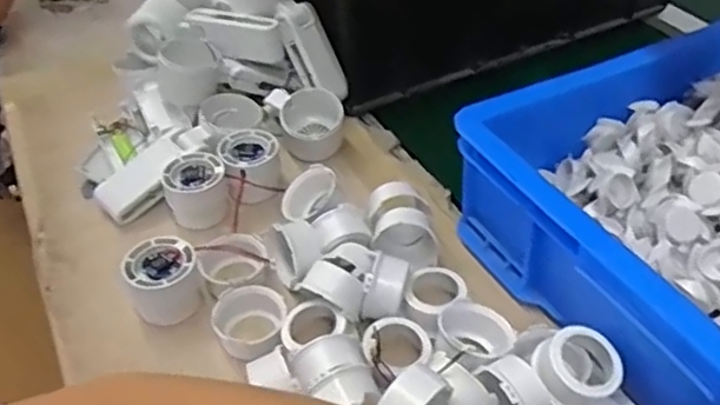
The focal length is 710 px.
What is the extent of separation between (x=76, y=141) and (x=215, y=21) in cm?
18.5

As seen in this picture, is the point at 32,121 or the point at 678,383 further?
the point at 32,121

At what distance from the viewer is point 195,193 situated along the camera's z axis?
61.1 centimetres

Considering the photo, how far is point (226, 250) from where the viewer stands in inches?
22.40

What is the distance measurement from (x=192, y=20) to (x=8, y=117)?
23.4cm

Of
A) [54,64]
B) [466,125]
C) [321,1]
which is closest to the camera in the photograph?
[466,125]

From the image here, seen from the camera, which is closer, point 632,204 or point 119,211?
point 632,204

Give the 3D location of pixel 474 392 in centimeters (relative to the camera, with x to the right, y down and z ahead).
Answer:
(7.2, 12.0, 45.4)

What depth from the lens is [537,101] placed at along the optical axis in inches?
22.16

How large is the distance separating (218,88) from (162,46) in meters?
0.068

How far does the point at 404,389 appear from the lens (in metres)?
0.411

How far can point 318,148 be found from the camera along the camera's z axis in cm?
74.4

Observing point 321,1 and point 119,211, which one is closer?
point 119,211

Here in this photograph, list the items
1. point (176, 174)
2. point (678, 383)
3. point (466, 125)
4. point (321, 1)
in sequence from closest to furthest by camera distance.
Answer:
point (678, 383), point (466, 125), point (176, 174), point (321, 1)

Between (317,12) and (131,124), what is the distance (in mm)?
213

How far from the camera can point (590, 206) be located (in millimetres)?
561

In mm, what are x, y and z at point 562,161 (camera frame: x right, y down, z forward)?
(168, -34, 590)

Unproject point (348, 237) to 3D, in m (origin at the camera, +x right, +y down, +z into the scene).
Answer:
(-0.009, 0.027, 0.557)

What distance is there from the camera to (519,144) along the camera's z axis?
1.852ft

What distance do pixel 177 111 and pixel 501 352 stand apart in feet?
1.311

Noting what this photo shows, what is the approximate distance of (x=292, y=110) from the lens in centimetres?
69.4

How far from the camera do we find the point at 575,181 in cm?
57.1

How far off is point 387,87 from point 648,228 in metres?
0.316
